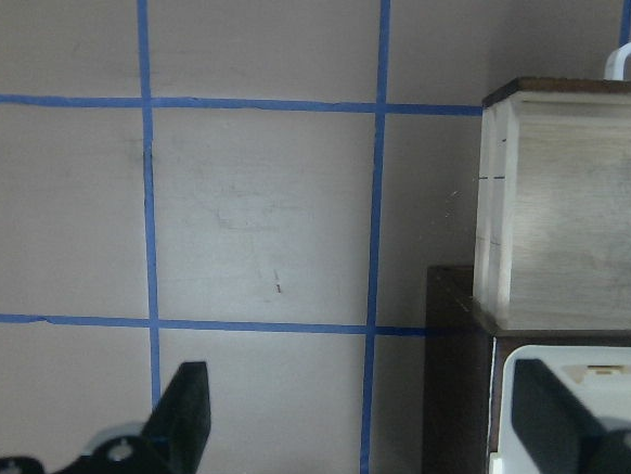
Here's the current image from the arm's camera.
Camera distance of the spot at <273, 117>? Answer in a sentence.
The distance between the lens and the spot at <273, 117> is 51.9 cm.

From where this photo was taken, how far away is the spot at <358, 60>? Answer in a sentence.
The camera is separated from the spot at <358, 60> by 50.8 cm.

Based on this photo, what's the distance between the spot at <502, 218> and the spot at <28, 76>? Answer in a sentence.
Going straight from the spot at <502, 218> to the spot at <28, 76> covers 47.7 cm.

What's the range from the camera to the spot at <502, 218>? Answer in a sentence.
The spot at <502, 218> is at a depth of 36.1 cm.

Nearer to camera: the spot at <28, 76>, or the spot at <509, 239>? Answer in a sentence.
Of the spot at <509, 239> and the spot at <28, 76>, the one nearer the lens is the spot at <509, 239>.

